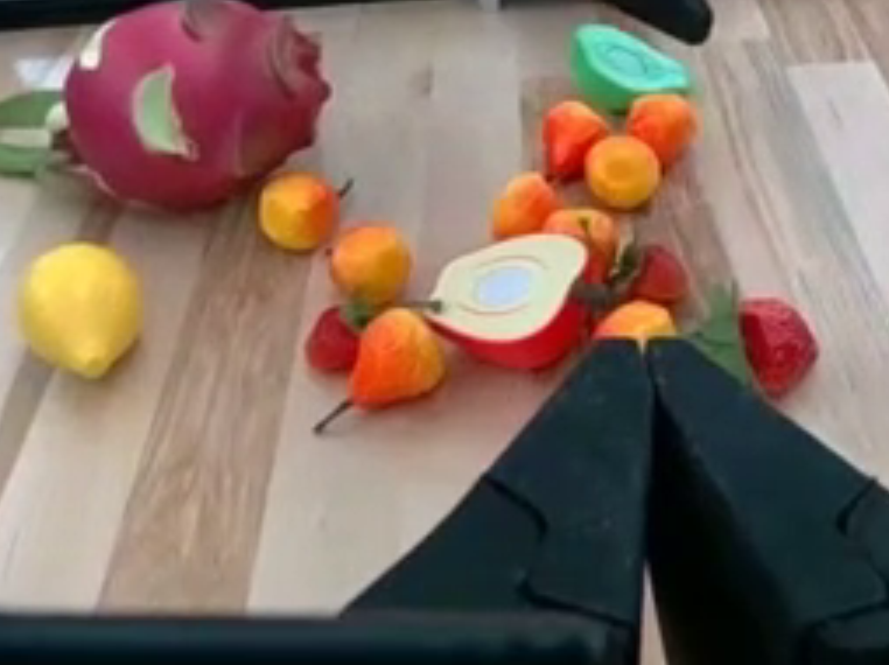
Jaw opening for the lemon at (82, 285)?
Around 4.1 cm across.
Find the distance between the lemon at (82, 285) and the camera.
Looks like 40.4 cm.
